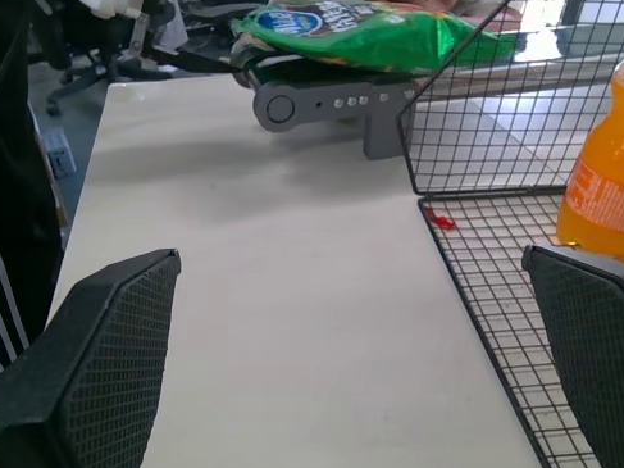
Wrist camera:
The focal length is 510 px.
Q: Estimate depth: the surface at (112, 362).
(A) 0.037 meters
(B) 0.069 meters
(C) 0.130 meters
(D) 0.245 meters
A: B
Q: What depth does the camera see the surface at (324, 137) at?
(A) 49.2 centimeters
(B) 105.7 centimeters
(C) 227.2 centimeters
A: A
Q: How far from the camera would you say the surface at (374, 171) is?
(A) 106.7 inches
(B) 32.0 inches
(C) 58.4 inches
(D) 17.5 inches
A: D
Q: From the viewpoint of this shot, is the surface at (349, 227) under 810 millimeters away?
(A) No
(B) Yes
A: B
